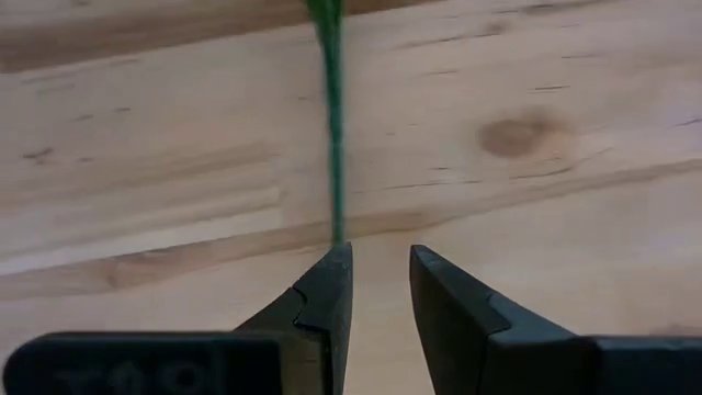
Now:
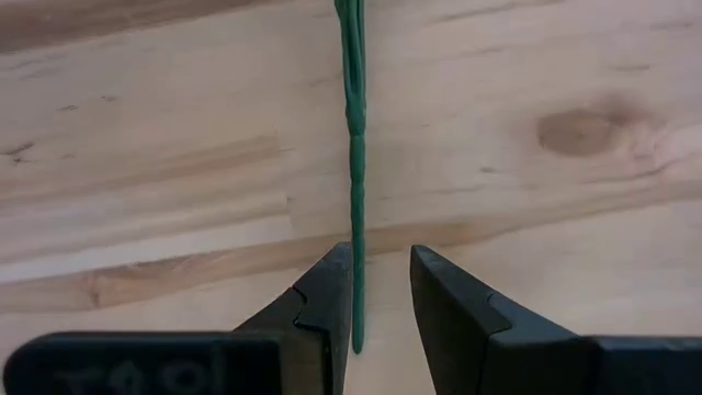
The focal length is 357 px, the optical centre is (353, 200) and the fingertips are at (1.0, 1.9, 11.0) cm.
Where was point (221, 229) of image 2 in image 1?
[222, 220]
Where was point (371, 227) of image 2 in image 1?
[347, 217]
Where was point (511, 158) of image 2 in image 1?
[458, 159]
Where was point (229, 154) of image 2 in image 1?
[227, 157]
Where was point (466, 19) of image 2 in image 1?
[424, 46]
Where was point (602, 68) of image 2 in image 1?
[527, 88]
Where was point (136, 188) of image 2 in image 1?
[147, 186]
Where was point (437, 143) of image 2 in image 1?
[400, 147]
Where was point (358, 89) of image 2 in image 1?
[337, 102]
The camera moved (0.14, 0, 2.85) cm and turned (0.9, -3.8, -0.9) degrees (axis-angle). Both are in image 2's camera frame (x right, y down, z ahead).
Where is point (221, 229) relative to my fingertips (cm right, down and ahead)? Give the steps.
Match in image 1: (222, 220)
Lens distortion: small
Corrected for the turn = (222, 220) rotated by (-0.9, 3.8, 0.9) degrees = (248, 223)
Disparity in x = 248 − 221 = 27 px
Pixels from centre = 248 − 353 = -105 px
Depth = (focal length × move right − pixels from centre × move ahead) / disparity = (357 × 0.14 − (-105) × 2.85) / 27 = (49.98 − (-299.25)) / 27 = 349.23 / 27 = 12.9 cm
Right of the camera = (x − centre x) × depth / focal length = (221 − 353) × 12.9 / 357 = -4.8 cm
Down from the camera = (y − centre y) × depth / focal length = (229 − 200) × 12.9 / 357 = 1.0 cm
Offset = (right, down, depth) − fingertips = (-4.8, 1.0, 12.9) − (1.0, 1.9, 11.0) = (-5.8, -0.9, 1.9) cm
If I closed now, would that point be between the fingertips? no
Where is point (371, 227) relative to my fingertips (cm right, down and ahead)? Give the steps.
Match in image 1: (347, 217)
Lens distortion: small
Corrected for the turn = (347, 217) rotated by (-0.9, 3.8, 0.9) degrees = (370, 223)
Disparity in y = 223 − 227 = -4 px, too small to triangulate
Depth by eye ≈ 12.7 cm
Right of the camera = (x − centre x) × depth / focal length = (371 − 353) × 12.7 / 357 = 0.6 cm
Down from the camera = (y − centre y) × depth / focal length = (227 − 200) × 12.7 / 357 = 1.0 cm
Offset = (right, down, depth) − fingertips = (0.6, 1.0, 12.7) − (1.0, 1.9, 11.0) = (-0.4, -0.9, 1.7) cm
If I closed now, would that point be between the fingertips? no
